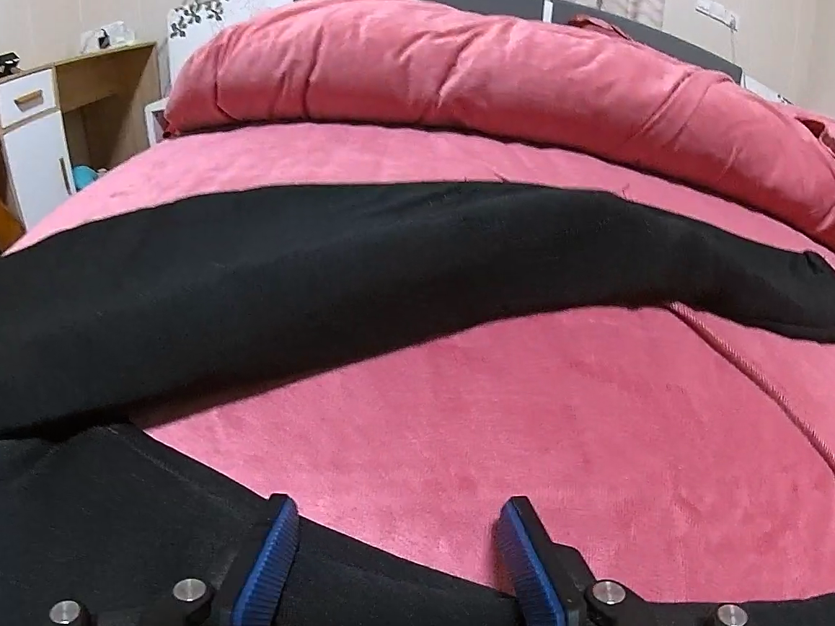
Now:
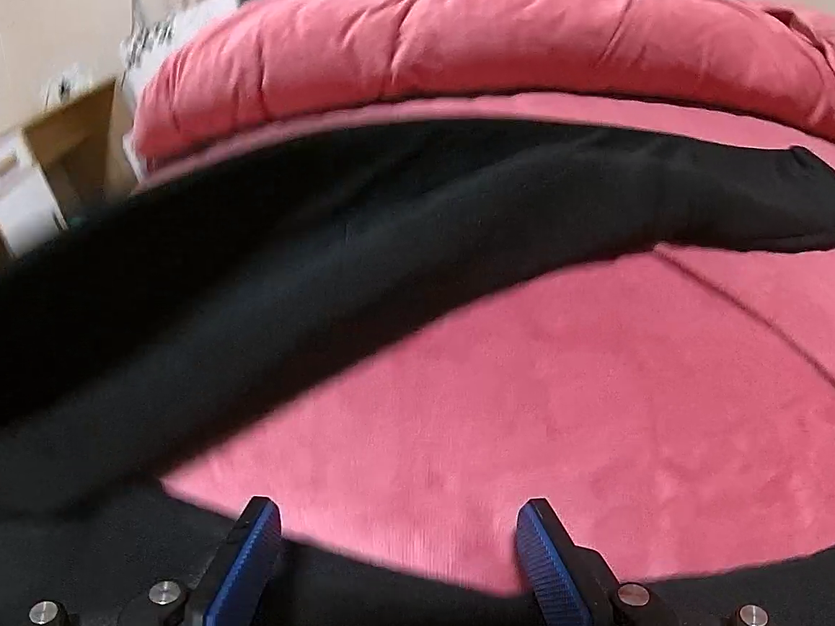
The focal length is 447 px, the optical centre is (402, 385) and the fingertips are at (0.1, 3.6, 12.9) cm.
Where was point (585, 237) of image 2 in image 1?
[615, 282]
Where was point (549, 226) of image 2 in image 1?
[591, 262]
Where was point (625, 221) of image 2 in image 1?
[654, 276]
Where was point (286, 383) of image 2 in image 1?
[306, 355]
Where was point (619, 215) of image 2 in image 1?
[650, 268]
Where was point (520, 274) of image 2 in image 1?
[553, 303]
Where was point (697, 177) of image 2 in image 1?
[724, 253]
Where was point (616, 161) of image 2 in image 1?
[656, 219]
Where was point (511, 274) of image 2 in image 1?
[545, 301]
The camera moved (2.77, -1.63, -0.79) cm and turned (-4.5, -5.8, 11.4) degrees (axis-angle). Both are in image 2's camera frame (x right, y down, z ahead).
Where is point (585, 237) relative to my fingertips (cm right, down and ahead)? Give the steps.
In image 1: (615, 282)
Lens distortion: too large to triangulate
Depth by eye ~ 19.0 cm
Right of the camera ~ 8.7 cm
Down from the camera ~ -7.0 cm
Offset = (right, down, depth) - fingertips = (8.7, -7.0, 19.0) - (0.1, 3.6, 12.9) = (8.6, -10.6, 6.1) cm
Would the fingertips close on that exact spot? no
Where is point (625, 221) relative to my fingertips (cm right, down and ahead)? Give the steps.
In image 1: (654, 276)
Lens distortion: too large to triangulate
Depth by eye ~ 18.8 cm
Right of the camera ~ 10.9 cm
Down from the camera ~ -8.0 cm
Offset = (right, down, depth) - fingertips = (10.9, -8.0, 18.8) - (0.1, 3.6, 12.9) = (10.8, -11.6, 5.9) cm
Would the fingertips close on that exact spot? no
